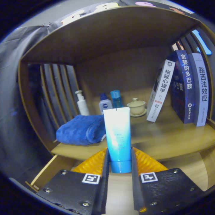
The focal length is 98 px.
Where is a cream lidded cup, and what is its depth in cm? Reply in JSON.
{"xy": [137, 106], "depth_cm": 38.9}
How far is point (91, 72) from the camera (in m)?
0.465
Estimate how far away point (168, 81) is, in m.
0.271
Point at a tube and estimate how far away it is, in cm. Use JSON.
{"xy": [118, 135], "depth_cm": 12.1}
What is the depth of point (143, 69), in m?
0.427
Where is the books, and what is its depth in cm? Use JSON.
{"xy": [183, 89], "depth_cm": 24.0}
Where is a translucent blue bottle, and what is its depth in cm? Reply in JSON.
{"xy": [116, 99], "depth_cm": 41.3}
